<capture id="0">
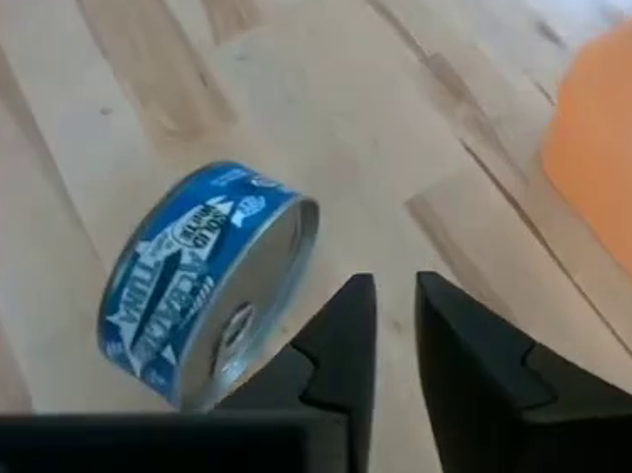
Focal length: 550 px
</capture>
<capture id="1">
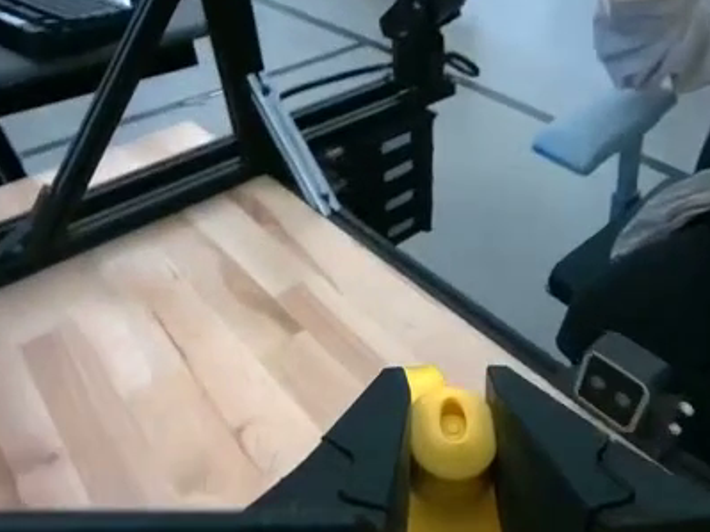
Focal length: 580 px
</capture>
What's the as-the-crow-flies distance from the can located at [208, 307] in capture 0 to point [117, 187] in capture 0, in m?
0.129
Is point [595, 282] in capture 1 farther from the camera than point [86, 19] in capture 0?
Yes
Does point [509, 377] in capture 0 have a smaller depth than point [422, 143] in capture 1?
Yes
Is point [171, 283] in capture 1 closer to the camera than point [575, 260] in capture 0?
No
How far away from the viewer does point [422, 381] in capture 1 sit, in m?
0.098
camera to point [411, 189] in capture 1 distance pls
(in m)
0.766
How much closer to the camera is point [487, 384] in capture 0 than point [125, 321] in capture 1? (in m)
0.404
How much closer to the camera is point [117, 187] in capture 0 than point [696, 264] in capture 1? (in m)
0.379
